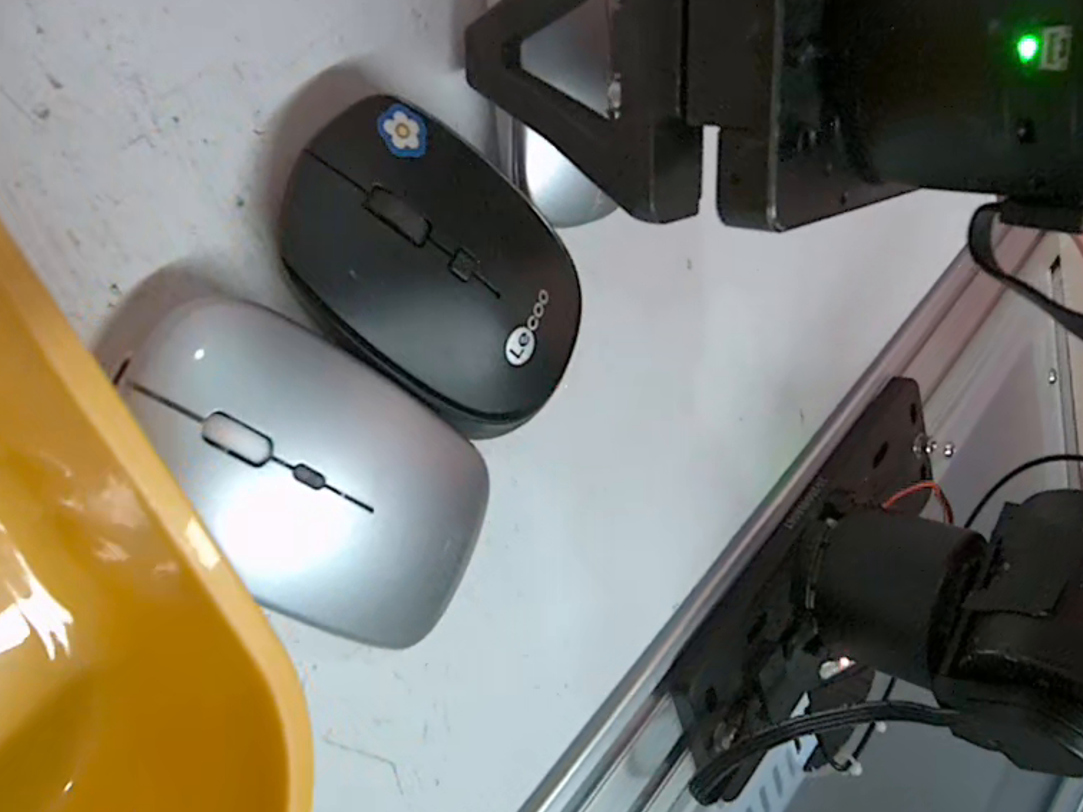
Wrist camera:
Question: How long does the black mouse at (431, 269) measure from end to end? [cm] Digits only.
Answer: 8.5

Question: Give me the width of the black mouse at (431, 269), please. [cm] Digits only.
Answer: 5.4

